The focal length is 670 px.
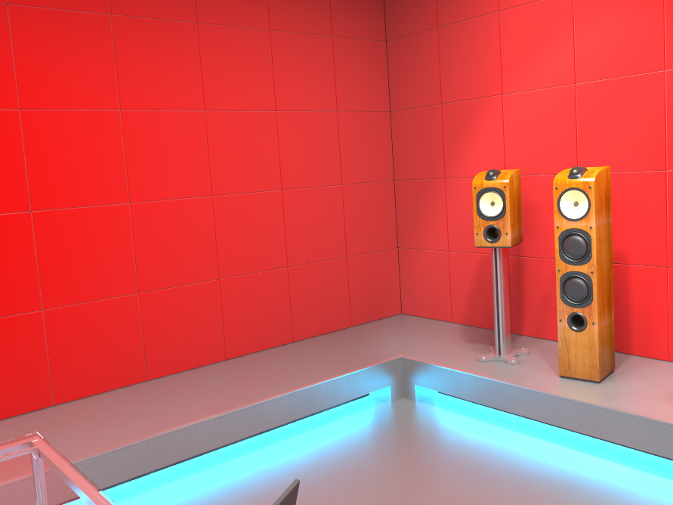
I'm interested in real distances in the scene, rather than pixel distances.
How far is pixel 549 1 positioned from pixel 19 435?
3538 mm

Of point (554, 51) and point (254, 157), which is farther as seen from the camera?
point (254, 157)

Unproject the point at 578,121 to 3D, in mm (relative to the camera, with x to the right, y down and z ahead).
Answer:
(1356, -733, 3695)

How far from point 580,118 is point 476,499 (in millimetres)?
2146

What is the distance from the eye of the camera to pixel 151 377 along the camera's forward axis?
3.81 m

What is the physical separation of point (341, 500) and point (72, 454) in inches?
45.0

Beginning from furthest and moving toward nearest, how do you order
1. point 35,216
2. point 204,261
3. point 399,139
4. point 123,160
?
point 399,139, point 204,261, point 123,160, point 35,216

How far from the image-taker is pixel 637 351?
3.61 m

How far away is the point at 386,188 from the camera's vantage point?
4866 mm

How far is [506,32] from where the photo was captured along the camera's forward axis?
399 cm

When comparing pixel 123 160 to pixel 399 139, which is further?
pixel 399 139

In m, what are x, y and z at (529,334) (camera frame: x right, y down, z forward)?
(1.20, 0.51, 4.15)

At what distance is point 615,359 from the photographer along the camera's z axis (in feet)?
11.8

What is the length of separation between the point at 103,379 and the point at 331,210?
1.80m

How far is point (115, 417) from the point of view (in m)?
3.26

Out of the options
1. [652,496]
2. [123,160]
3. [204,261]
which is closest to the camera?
[652,496]

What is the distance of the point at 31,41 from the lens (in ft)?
10.9

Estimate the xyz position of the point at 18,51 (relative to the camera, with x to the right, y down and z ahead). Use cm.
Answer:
(-155, -98, 328)

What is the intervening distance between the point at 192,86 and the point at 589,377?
2.66 metres

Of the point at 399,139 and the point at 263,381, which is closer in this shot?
the point at 263,381

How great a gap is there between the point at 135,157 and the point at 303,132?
115 cm

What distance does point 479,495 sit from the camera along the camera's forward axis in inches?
108

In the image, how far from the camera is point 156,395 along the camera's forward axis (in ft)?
11.6
